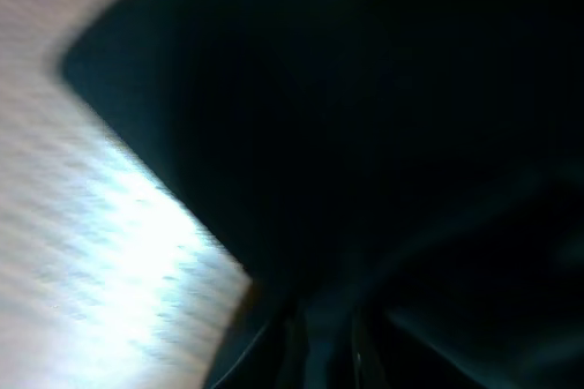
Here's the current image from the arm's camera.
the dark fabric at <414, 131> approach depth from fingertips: 0.025 metres
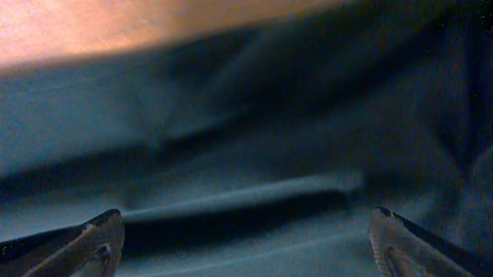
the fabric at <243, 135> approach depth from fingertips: 0.039 metres
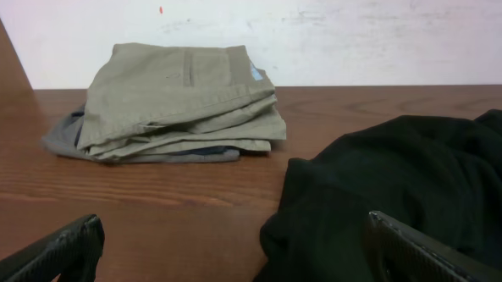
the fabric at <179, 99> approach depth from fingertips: 0.283 metres
